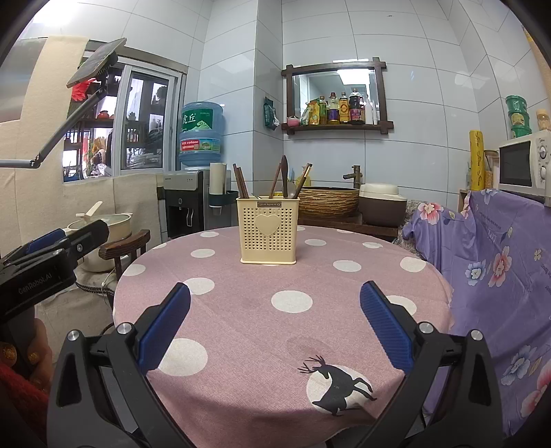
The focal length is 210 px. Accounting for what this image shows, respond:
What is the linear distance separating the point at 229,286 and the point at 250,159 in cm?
93.9

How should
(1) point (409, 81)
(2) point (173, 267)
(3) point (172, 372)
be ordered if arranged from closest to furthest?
1. (3) point (172, 372)
2. (2) point (173, 267)
3. (1) point (409, 81)

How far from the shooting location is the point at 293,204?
464mm

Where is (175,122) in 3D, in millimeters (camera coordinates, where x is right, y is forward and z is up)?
(-668, 1198, 675)

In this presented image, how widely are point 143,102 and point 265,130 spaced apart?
2.749 ft

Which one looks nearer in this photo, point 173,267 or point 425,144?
point 173,267

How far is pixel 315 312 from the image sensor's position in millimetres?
307

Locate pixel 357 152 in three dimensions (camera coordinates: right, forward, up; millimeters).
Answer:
(549, 1269, 470)

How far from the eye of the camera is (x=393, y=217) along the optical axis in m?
0.824

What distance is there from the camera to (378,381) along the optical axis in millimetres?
160

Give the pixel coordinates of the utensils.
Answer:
(284, 177)

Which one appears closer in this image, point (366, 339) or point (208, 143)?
point (366, 339)

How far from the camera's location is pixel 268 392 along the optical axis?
162mm

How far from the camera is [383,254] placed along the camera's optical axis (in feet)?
1.781

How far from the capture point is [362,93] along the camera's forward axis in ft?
3.773

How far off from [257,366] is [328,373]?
0.079 meters

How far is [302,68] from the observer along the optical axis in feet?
4.121

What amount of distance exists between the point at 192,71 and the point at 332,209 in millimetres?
1389
